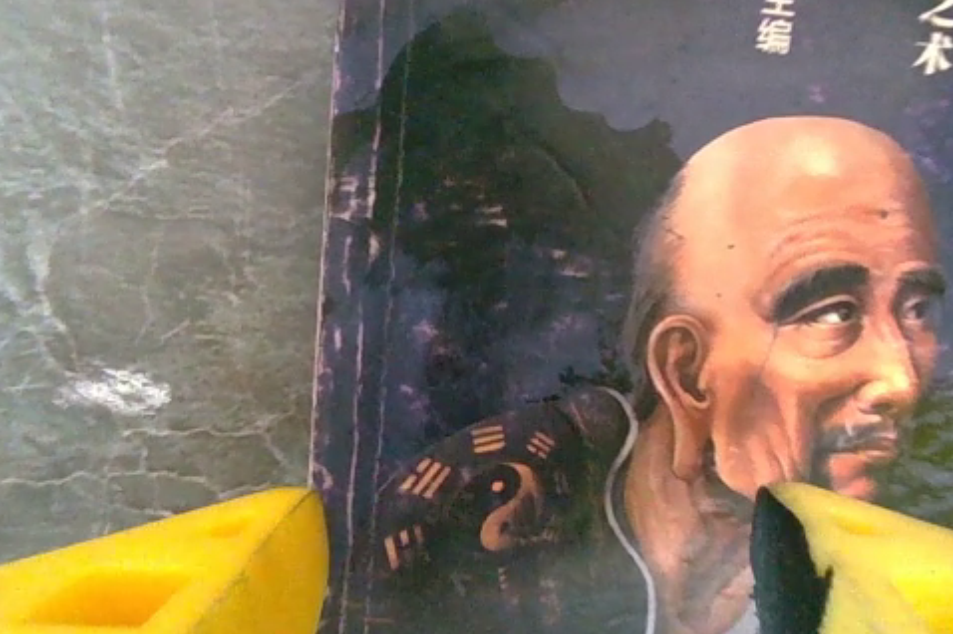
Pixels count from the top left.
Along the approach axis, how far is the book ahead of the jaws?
about 22 millimetres
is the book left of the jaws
no
